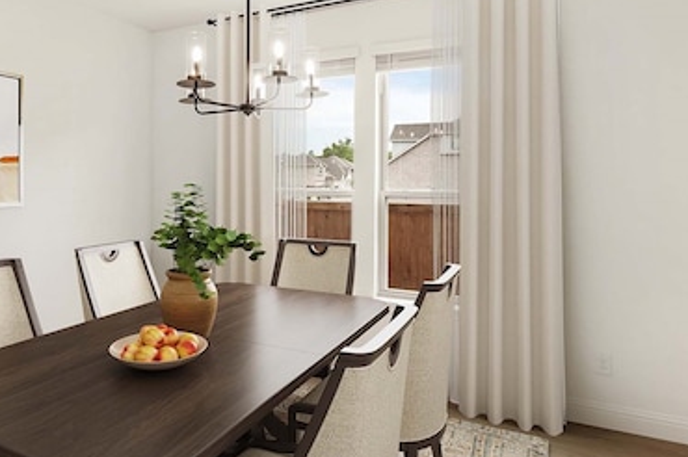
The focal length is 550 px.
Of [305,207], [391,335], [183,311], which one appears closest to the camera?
[391,335]

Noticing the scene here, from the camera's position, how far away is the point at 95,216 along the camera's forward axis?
153 inches

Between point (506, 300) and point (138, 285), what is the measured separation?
2075mm

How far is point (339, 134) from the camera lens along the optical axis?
3909 mm

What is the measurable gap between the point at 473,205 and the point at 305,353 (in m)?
1.84

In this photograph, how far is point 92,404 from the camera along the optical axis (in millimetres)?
1410

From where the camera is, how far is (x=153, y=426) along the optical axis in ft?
4.28

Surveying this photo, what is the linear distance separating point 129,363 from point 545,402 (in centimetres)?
245

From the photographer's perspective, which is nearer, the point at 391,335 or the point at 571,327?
the point at 391,335

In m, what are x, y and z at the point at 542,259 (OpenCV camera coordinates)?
(1.05, 0.15, 3.31)

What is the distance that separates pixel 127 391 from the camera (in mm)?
1513

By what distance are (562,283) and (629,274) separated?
0.35m

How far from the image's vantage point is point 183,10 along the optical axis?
3.85 meters

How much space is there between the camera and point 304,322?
230cm

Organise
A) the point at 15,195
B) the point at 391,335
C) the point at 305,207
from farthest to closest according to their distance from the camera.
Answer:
the point at 305,207 > the point at 15,195 > the point at 391,335

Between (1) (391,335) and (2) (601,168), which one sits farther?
(2) (601,168)

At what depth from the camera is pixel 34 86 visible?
328 centimetres

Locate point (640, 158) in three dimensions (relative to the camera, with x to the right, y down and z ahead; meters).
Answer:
(1.57, -0.40, 3.29)

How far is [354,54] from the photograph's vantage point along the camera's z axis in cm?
378

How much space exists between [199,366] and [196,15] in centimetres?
315

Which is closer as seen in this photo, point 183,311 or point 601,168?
point 183,311

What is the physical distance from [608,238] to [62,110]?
3.49m

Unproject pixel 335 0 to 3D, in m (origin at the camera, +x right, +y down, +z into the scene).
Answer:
(-0.06, -1.59, 3.74)
